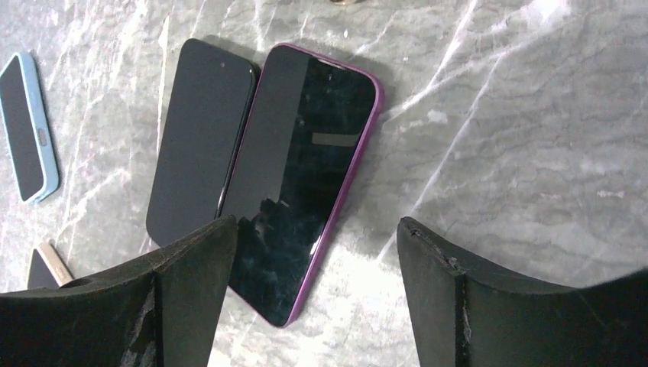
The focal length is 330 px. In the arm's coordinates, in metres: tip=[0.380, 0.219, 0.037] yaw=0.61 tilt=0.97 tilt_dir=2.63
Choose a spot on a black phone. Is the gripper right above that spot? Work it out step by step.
Black phone: at (215, 82)
Where the gripper would land: (335, 219)
Gap right in the image ≈ -0.081 m
Gap up in the image ≈ 0.076 m
Image right, in the arm's axes = (cos(yaw), sin(yaw)) = (cos(0.61), sin(0.61)) = (0.820, 0.573)
Image up, in the arm's axes = (-sin(yaw), cos(yaw)) = (-0.573, 0.820)
Move = gap right × image right + gap up × image up = -0.081 × (0.820, 0.573) + 0.076 × (-0.573, 0.820) = (-0.110, 0.016) m
Target = tip + move = (0.380, 0.219) + (-0.110, 0.016) = (0.270, 0.235) m
Distance to move = √((-0.110)² + 0.016²) = 0.111 m
Lined up (within 0.02 m)? 0.111 ≥ 0.02, so no
